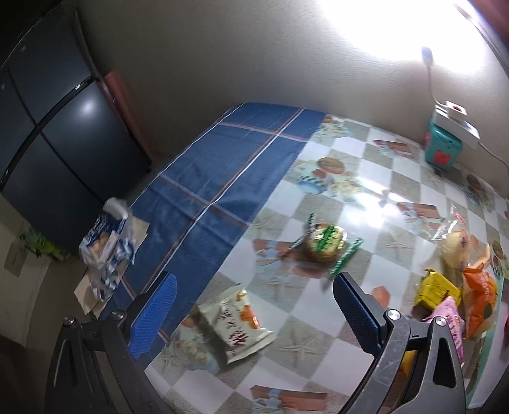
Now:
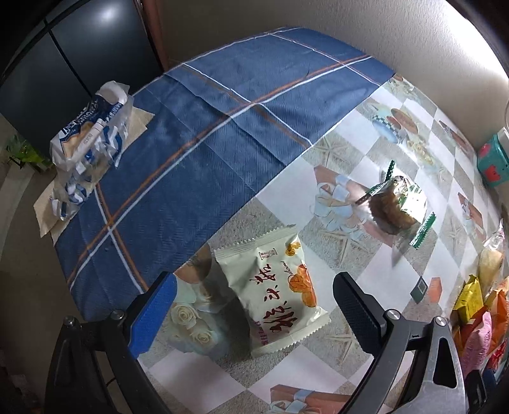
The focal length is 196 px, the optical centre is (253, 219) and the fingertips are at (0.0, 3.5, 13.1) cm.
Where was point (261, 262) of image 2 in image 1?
[223, 308]
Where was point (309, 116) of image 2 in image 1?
[247, 203]
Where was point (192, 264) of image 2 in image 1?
[190, 316]
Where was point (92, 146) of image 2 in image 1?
[115, 253]
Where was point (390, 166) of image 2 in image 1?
[310, 218]
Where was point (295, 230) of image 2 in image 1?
[242, 285]
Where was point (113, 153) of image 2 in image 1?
[129, 255]
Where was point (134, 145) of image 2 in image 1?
[141, 248]
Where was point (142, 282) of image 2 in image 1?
[163, 333]
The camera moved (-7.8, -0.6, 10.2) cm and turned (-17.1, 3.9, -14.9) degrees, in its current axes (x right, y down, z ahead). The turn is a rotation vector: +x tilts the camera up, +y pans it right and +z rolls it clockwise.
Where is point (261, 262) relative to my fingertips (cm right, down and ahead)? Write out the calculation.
Match in image 1: (223, 308)
Lens distortion: too large to triangulate
Depth by eye ≈ 13.9 cm
Right of the camera = (x − centre x) × depth / focal length = (261 − 253) × 13.9 / 196 = 0.6 cm
Down from the camera = (y − centre y) × depth / focal length = (262 − 219) × 13.9 / 196 = 3.0 cm
From the fingertips = (right, down, depth) − fingertips = (0.6, 3.0, 13.9) − (0.0, 3.5, 13.1) = (0.6, -0.5, 0.8) cm
Is that point where the fingertips would close? maybe
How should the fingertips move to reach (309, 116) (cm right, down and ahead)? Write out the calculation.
Match in image 1: (247, 203)
Lens distortion: too large to triangulate
Depth by eye ≈ 20.3 cm
Right of the camera ≈ 6.6 cm
Down from the camera ≈ -12.1 cm
From the fingertips = (right, down, depth) − fingertips = (6.6, -12.1, 20.3) − (0.0, 3.5, 13.1) = (6.6, -15.6, 7.2) cm
Is that point where the fingertips would close? no
